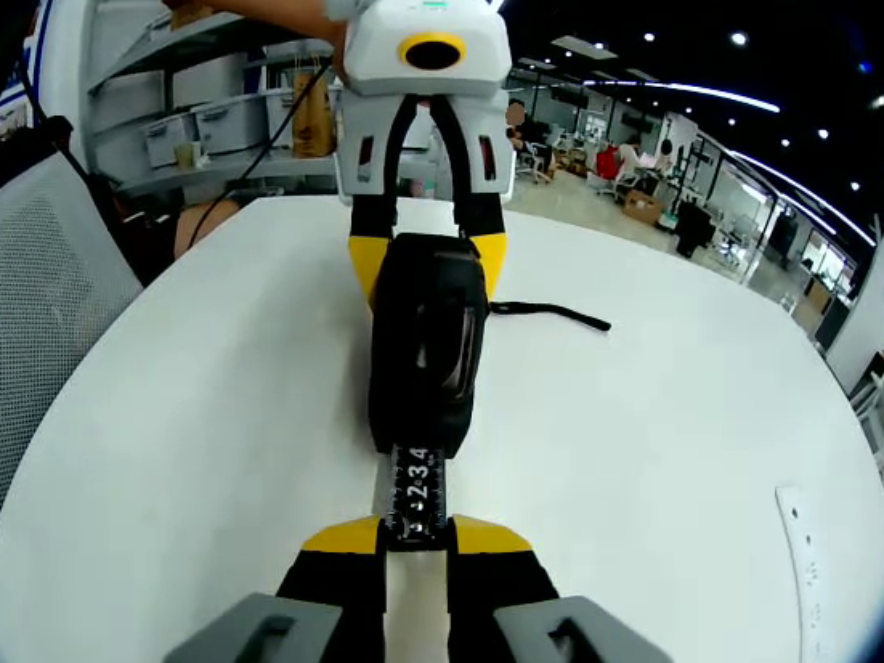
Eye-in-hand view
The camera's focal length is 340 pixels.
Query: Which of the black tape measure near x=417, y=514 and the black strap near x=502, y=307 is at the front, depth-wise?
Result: The black tape measure.
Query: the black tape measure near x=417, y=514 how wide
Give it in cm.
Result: Around 2.1 cm.
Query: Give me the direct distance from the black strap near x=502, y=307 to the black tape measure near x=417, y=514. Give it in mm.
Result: Around 179 mm.
